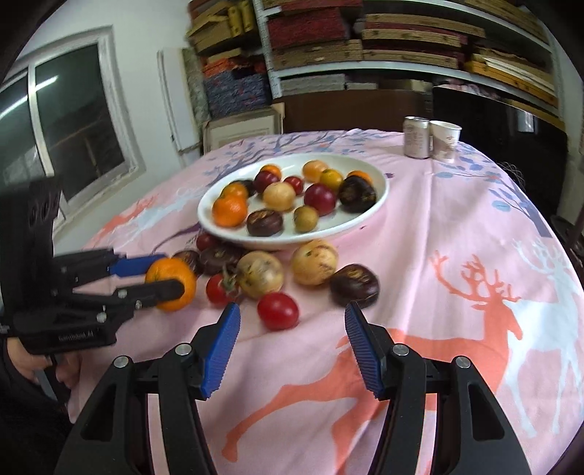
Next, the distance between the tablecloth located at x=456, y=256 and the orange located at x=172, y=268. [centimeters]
26.4 cm
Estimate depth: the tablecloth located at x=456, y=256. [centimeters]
18.4 cm
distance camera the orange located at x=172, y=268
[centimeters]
16.2 cm
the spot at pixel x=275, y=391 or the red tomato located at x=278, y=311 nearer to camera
the spot at pixel x=275, y=391
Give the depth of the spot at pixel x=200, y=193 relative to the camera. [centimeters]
41.5 cm
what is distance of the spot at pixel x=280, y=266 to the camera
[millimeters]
189 mm
